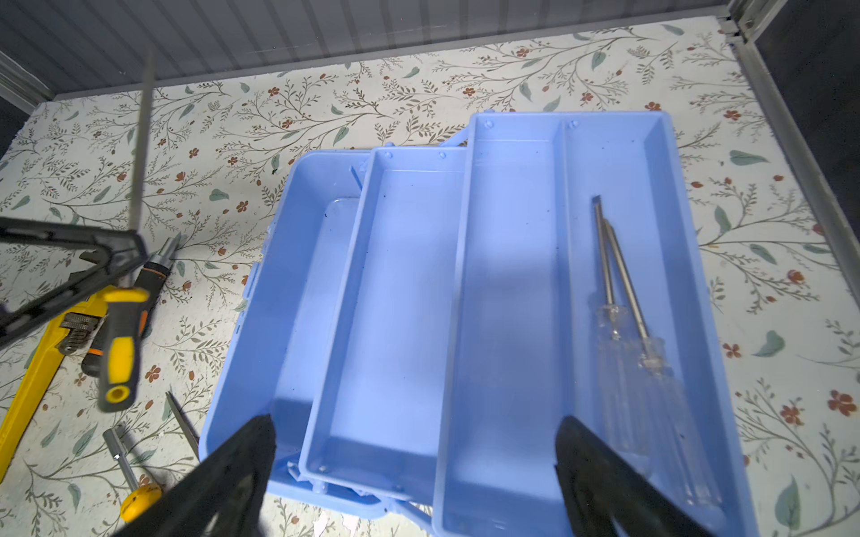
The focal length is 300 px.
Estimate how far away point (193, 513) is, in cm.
6.2
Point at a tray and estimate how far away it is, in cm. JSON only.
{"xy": [371, 441], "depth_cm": 19.6}
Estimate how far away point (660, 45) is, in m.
0.374
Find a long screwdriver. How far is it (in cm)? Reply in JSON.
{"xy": [126, 299], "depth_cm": 15.3}
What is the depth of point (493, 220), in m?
0.202
